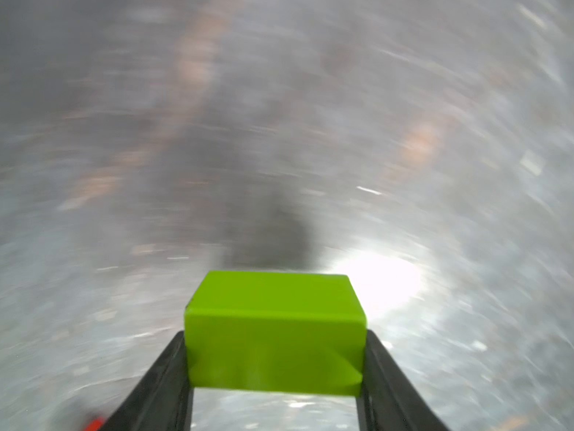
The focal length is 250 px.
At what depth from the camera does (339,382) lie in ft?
0.29

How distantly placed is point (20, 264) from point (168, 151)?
0.354ft

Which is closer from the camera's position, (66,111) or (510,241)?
(66,111)

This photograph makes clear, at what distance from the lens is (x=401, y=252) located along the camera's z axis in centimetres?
13.4

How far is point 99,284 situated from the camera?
0.13 meters

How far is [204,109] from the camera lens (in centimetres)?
11.5

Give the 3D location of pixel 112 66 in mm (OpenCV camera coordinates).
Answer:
(-83, -67, 110)

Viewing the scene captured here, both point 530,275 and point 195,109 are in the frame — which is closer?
point 195,109

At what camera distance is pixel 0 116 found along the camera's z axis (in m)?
0.11

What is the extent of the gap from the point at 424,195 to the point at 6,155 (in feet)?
0.71

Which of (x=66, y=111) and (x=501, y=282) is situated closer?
(x=66, y=111)

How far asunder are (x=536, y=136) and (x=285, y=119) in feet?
0.39

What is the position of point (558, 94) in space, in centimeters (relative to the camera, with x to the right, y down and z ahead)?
(12.4, -5.2, 12.0)

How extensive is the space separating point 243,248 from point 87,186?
8.7cm

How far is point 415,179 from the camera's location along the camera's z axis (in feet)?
0.41

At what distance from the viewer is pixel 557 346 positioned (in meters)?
0.15

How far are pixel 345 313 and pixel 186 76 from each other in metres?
0.12

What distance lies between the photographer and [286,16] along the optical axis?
10.9cm

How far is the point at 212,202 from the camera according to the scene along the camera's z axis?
12.5 centimetres

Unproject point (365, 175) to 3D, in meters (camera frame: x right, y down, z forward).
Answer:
(0.038, -0.019, 0.125)

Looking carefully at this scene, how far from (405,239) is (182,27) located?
145 millimetres
